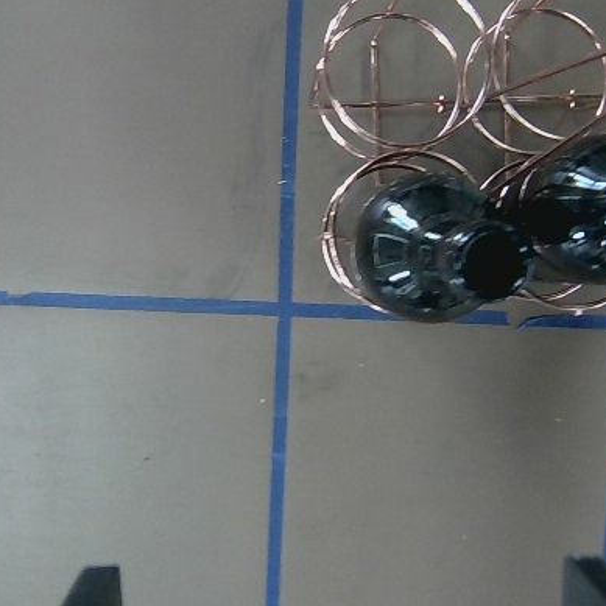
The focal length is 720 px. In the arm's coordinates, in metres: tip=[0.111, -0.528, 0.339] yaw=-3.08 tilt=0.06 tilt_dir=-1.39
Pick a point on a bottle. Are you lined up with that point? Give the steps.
Bottle: pixel (469, 259)
Spot straight below the gripper: (306, 376)
Gap right in the picture ≈ 0.050 m
Gap up in the picture ≈ 0.072 m
Picture right, in the arm's axes = (cos(yaw), sin(yaw)) = (cos(-3.08), sin(-3.08)) = (-0.998, -0.062)
Picture up, in the arm's axes = (-sin(yaw), cos(yaw)) = (0.062, -0.998)
Move = gap right × picture right + gap up × picture up = 0.050 × (-0.998, -0.062) + 0.072 × (0.062, -0.998) = (-0.045, -0.075) m
Target = tip + move = (0.111, -0.528) + (-0.045, -0.075) = (0.066, -0.603) m
Length of the move = √((-0.045)² + (-0.075)²) = 0.087 m
Lined up (within 0.02 m)? 0.087 ≥ 0.02, so no
